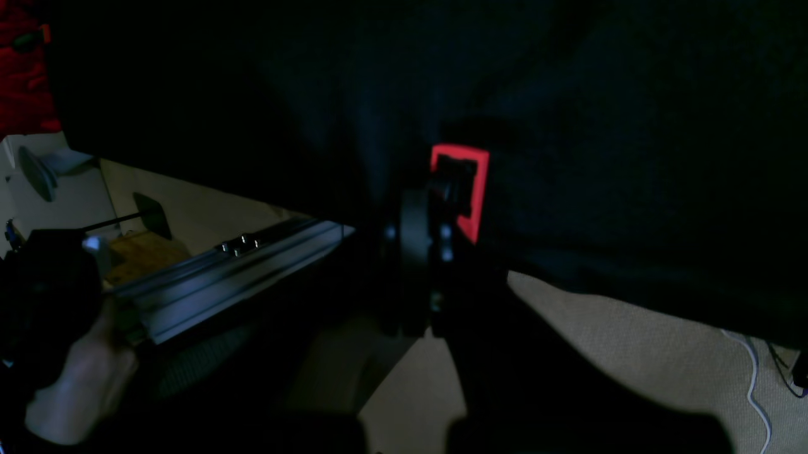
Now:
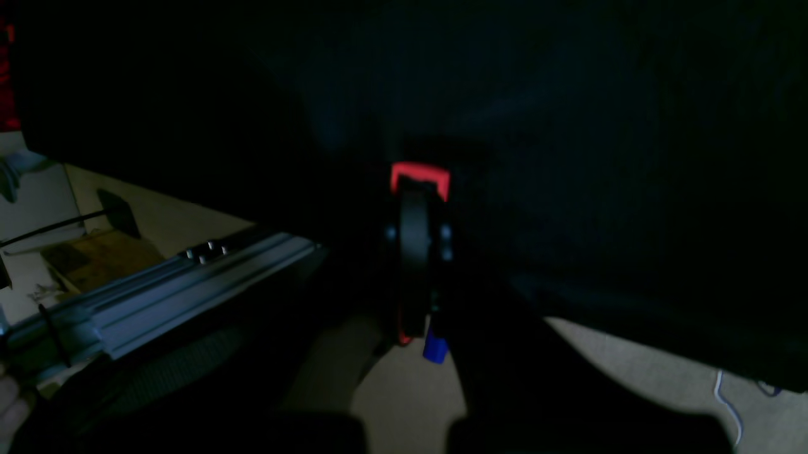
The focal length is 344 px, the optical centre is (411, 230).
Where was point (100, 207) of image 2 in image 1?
[135, 209]
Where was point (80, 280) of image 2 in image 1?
[115, 278]
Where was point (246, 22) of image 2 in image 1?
[290, 19]
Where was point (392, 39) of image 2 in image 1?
[430, 28]
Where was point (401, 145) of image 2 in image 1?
[439, 128]
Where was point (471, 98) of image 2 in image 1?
[506, 80]
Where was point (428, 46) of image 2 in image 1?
[465, 33]
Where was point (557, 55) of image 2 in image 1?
[590, 34]
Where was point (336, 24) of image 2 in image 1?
[376, 17]
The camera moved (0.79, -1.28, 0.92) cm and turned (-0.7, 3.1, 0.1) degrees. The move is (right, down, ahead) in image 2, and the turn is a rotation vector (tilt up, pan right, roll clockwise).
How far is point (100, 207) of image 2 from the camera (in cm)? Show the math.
In image 1: (135, 209)
Lens distortion: small
Without the rotation = (135, 209) rotated by (0.7, -3.1, -0.1) degrees = (103, 204)
Parallax in x = 103 - 100 = 3 px, too small to triangulate
Estimated depth ~ 178.7 cm
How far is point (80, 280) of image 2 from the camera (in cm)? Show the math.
In image 1: (115, 278)
Lens distortion: small
Without the rotation = (115, 278) rotated by (0.7, -3.1, -0.1) degrees = (82, 277)
Parallax in y = 277 - 280 = -3 px, too small to triangulate
Estimated depth ~ 144.1 cm
